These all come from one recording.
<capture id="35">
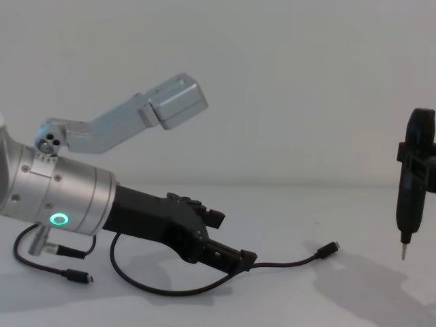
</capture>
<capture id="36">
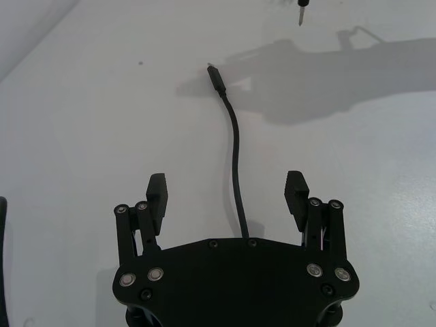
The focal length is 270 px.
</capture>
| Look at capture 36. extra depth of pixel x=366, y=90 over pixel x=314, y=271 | 15.0 cm |
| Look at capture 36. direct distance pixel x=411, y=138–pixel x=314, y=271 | 18.7 cm |
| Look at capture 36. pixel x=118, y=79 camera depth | 30.8 cm |
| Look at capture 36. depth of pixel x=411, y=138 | 22.6 cm |
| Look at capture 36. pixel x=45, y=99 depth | 31.2 cm |
